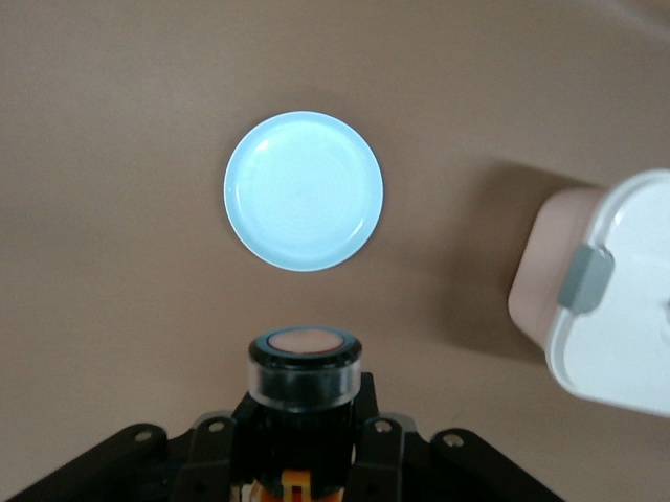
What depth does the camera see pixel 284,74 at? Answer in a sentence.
From the lens, pixel 284,74 is about 0.463 m away.

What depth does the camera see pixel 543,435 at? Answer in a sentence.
From the lens, pixel 543,435 is about 0.607 m away.

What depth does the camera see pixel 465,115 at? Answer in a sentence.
From the lens, pixel 465,115 is about 0.495 m away.

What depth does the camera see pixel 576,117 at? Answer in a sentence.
From the lens, pixel 576,117 is about 0.509 m away.

